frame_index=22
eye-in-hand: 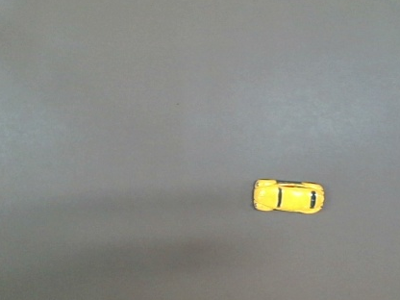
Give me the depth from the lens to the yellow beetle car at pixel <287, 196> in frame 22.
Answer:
approx. 52.7 centimetres
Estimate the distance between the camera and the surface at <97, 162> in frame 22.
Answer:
approx. 59.9 centimetres
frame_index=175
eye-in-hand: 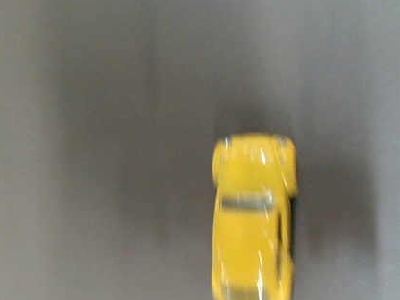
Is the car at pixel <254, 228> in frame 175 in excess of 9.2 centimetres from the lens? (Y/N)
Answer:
Y
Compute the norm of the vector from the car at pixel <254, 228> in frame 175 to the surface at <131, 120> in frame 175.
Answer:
approx. 11.2 centimetres
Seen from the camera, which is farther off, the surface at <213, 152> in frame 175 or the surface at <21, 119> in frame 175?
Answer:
the surface at <21, 119> in frame 175
